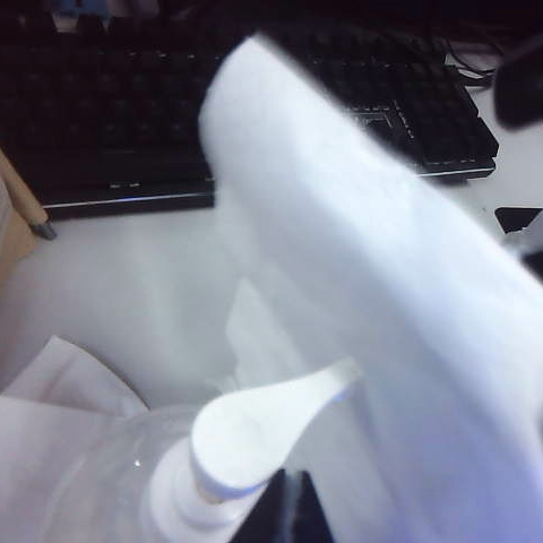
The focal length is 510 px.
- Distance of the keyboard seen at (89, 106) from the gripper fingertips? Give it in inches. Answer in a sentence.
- The gap from the gripper tips to the keyboard seen at (89, 106) is around 11 in.
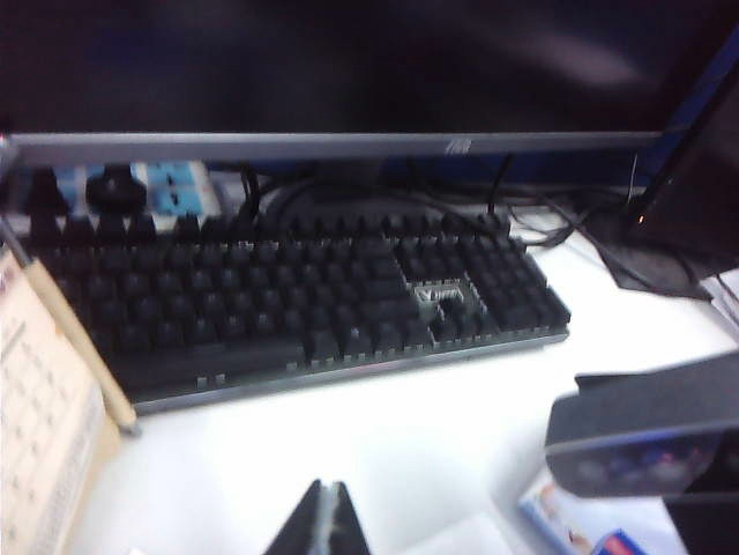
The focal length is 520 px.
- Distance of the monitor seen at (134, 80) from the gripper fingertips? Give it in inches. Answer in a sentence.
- The gap from the gripper tips to the monitor seen at (134, 80) is around 9 in.
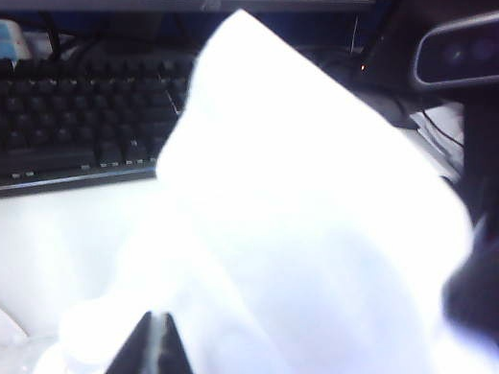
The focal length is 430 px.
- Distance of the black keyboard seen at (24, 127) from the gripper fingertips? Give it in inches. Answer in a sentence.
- The gap from the gripper tips to the black keyboard seen at (24, 127) is around 12 in.
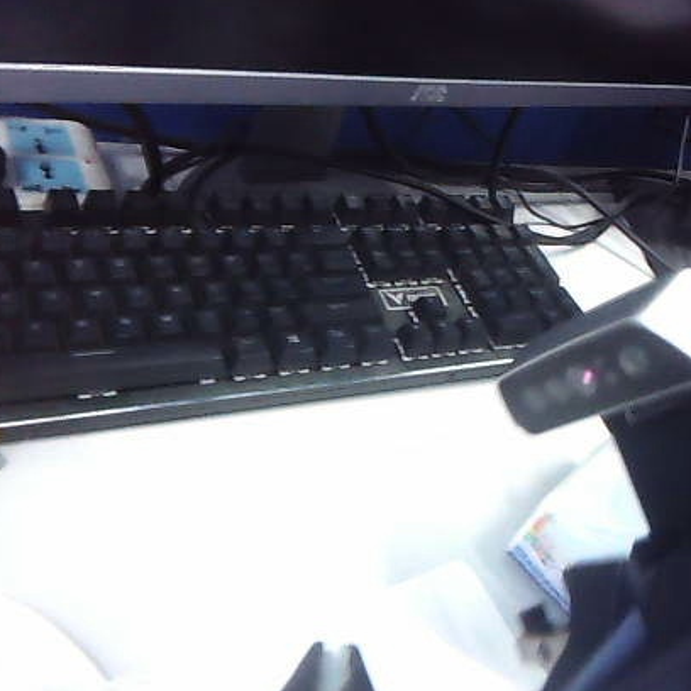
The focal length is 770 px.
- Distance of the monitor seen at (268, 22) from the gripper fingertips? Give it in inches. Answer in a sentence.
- The gap from the gripper tips to the monitor seen at (268, 22) is around 12 in.
